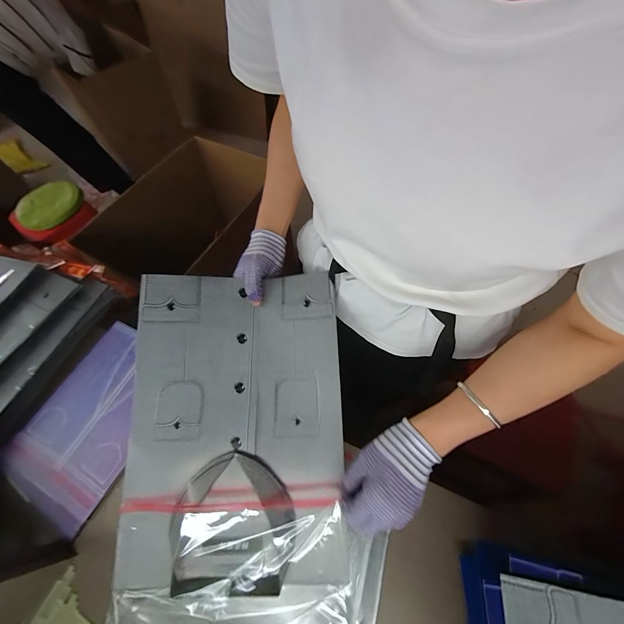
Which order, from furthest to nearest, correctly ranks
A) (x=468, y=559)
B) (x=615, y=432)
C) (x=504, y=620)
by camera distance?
(x=615, y=432) > (x=468, y=559) > (x=504, y=620)

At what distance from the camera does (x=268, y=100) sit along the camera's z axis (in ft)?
6.434

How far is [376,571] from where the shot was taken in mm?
389

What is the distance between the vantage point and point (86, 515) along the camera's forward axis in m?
0.440

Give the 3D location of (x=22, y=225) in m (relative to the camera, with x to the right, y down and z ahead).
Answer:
(-1.222, -0.363, 1.201)

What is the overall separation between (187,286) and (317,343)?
204 mm

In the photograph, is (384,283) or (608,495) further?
(608,495)

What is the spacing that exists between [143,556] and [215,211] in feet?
3.971

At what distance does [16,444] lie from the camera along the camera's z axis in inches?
19.17

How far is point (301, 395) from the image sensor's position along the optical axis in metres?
0.392

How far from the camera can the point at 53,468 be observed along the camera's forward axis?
477mm

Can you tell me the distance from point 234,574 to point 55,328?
0.506 meters

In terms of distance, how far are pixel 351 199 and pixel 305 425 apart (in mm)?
286

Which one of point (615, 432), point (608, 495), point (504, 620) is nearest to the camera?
point (504, 620)

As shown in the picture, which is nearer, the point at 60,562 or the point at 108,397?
the point at 60,562

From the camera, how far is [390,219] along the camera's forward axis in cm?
23.4

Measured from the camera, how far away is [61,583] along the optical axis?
401mm

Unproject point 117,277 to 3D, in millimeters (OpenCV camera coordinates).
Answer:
(-685, -122, 1003)

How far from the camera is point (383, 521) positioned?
0.946 ft

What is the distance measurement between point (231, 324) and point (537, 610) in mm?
462

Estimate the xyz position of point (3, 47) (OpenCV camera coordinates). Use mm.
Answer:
(-1267, -1088, 1170)

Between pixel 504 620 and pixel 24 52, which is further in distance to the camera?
pixel 24 52

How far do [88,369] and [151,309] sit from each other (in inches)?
10.47
